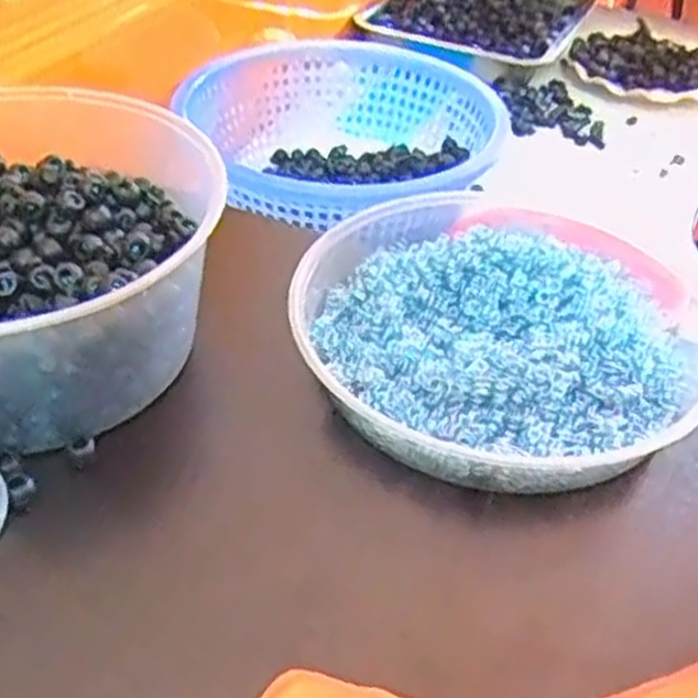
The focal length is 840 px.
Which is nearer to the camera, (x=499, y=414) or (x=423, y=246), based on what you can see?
(x=499, y=414)

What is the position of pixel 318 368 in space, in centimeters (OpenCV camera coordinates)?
(-1.5, 0.9, 40.5)

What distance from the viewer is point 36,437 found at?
1.309 ft

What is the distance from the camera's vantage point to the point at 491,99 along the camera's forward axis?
0.74 m

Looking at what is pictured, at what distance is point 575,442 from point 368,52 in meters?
0.52

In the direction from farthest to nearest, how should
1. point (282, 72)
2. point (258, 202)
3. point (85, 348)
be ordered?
1. point (282, 72)
2. point (258, 202)
3. point (85, 348)

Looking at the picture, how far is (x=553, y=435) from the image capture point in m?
0.40

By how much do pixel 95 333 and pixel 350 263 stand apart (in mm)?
193

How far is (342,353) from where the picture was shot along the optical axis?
17.72 inches

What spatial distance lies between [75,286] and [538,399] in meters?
0.23

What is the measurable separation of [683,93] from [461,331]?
64.8 centimetres

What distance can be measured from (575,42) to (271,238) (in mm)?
636

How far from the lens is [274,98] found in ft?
2.67

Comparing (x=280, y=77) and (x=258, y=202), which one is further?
(x=280, y=77)

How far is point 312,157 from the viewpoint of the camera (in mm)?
820

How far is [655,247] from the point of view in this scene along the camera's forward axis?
90.9 cm

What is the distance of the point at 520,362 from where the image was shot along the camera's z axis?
1.443ft

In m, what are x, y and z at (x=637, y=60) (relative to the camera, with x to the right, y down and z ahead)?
(0.337, -0.337, 0.998)

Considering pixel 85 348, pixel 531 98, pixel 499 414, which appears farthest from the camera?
pixel 531 98

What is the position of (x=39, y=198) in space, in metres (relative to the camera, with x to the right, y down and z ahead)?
(-0.172, -0.083, 0.466)

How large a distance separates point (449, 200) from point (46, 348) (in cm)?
26.9

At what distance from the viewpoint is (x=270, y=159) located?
2.698 feet

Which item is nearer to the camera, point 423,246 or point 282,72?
point 423,246
